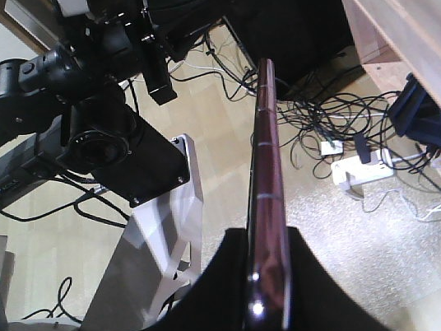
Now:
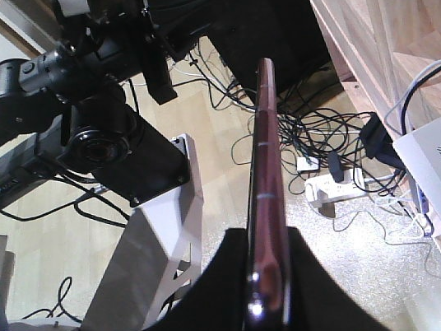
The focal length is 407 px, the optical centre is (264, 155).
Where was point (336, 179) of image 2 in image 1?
[362, 160]
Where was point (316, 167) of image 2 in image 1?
[340, 151]
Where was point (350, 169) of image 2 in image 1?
[377, 150]
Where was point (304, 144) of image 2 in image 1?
[325, 129]
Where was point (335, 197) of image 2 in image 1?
[363, 178]
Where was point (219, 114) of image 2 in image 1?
[235, 104]
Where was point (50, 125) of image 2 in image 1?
moved
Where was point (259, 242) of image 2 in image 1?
on the gripper
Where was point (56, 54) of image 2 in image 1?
moved
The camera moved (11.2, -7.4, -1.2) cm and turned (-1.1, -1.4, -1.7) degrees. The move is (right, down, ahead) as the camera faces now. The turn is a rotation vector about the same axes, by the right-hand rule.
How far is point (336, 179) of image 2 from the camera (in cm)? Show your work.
Match in image 1: (362, 160)
Lens distortion: small
Corrected for the turn = (362, 160) rotated by (1.1, 1.4, 1.7) degrees = (372, 155)
Disparity in x = 372 - 336 = 36 px
Pixels from centre = 372 - 264 = 108 px
Depth = (focal length × move right - pixels from centre × move ahead) / disparity = (407 × 11.2 - 108 × (-1.2)) / 36 = (4558.4 - (-129.6)) / 36 = 4688 / 36 = 130.2 cm
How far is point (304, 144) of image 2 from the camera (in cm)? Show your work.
Match in image 1: (325, 129)
Lens distortion: small
Corrected for the turn = (325, 129) rotated by (1.1, 1.4, 1.7) degrees = (336, 123)
Disparity in x = 336 - 304 = 32 px
Pixels from centre = 336 - 264 = 72 px
Depth = (focal length × move right - pixels from centre × move ahead) / disparity = (407 × 11.2 - 72 × (-1.2)) / 32 = (4558.4 - (-86.4)) / 32 = 4644.8 / 32 = 145.2 cm
